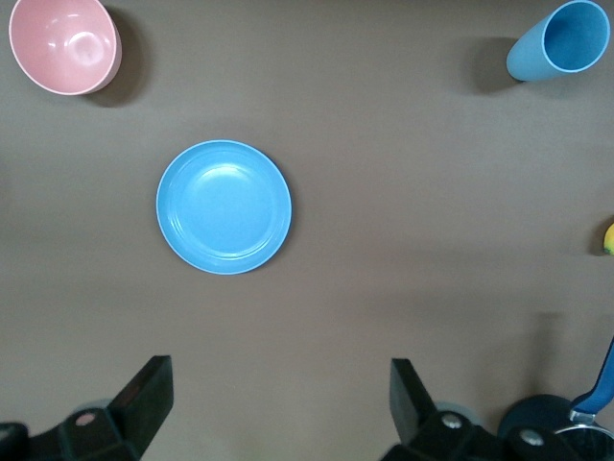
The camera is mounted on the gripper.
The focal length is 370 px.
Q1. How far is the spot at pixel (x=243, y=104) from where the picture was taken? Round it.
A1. 54 cm

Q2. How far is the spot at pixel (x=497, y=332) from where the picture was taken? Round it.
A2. 60 cm

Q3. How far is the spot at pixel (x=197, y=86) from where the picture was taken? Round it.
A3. 53 cm

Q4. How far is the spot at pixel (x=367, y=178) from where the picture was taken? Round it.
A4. 56 cm

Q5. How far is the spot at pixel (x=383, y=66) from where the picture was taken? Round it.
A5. 53 cm

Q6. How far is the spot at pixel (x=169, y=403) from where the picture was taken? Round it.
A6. 15 cm

